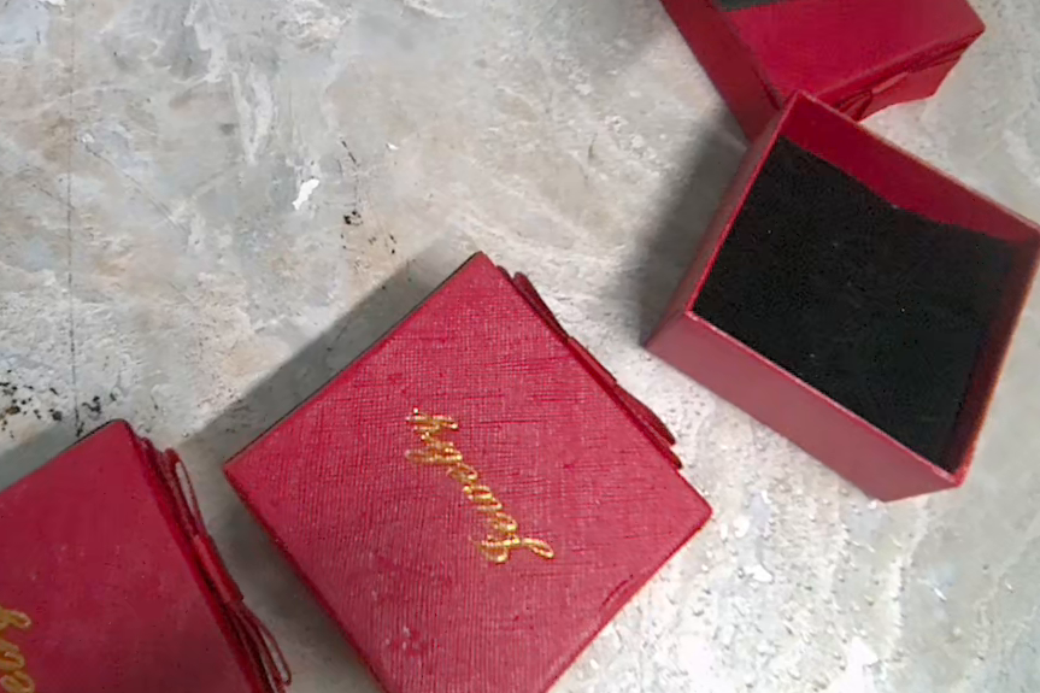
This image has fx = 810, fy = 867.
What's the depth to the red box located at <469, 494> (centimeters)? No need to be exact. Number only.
19
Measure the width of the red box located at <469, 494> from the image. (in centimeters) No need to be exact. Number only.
9
